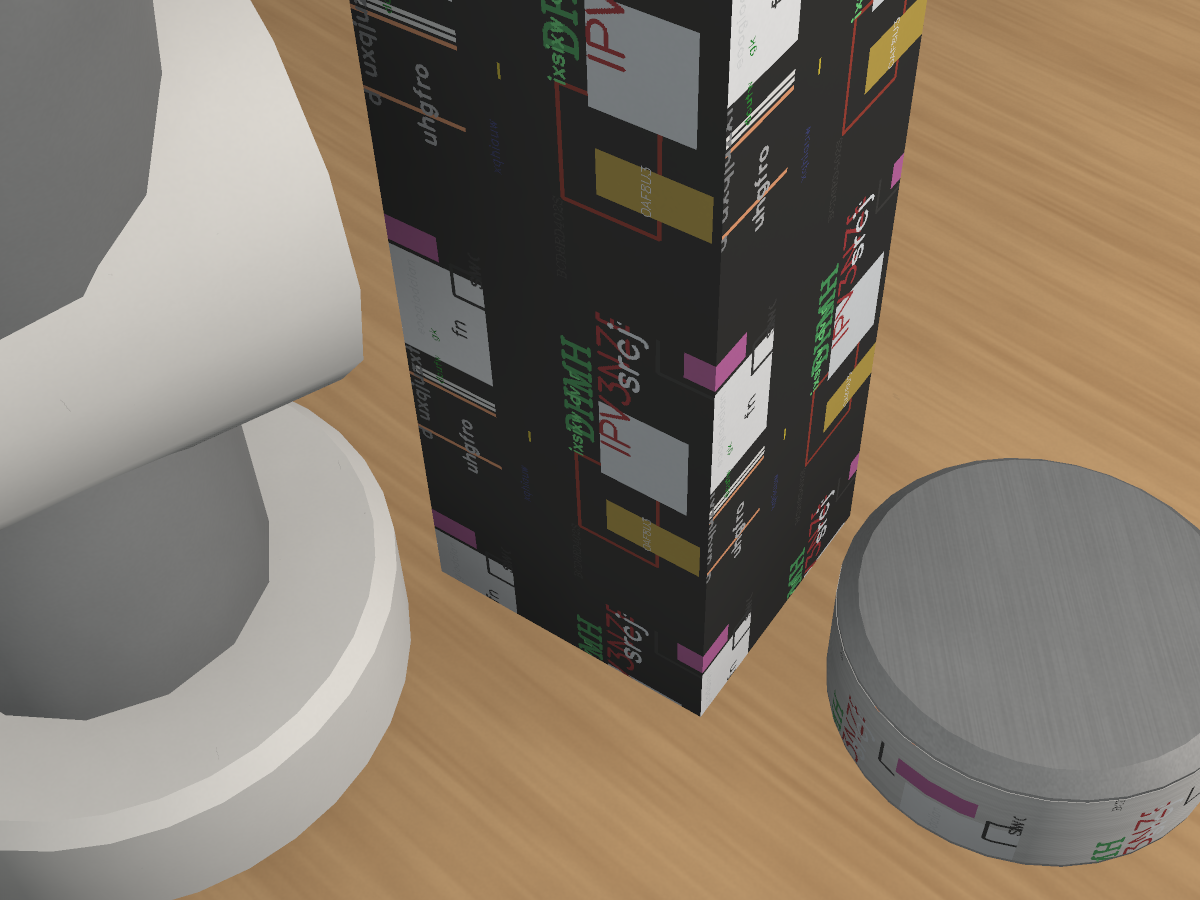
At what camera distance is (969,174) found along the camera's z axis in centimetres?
47.0

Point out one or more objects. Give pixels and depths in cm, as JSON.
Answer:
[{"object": "can", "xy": [1023, 660], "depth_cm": 31.8}]

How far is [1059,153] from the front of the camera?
476mm

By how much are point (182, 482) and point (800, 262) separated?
117 millimetres

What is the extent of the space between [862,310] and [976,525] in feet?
0.177

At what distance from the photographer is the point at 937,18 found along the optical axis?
0.522 metres

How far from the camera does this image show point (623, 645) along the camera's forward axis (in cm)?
35.0

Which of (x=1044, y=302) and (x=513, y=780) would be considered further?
(x=1044, y=302)

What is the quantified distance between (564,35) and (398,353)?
198mm

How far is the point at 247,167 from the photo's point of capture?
24.2cm

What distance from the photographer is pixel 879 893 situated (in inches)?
12.73

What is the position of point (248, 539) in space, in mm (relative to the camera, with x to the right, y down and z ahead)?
(-70, 18, 320)

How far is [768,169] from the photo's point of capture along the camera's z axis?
9.87 inches

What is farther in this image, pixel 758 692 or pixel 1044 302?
pixel 1044 302

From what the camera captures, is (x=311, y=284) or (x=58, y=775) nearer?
(x=311, y=284)

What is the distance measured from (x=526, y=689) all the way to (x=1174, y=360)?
0.193 m

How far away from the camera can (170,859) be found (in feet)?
1.020

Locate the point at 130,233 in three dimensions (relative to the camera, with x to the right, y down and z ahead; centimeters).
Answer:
(-6.9, -3.2, 23.5)
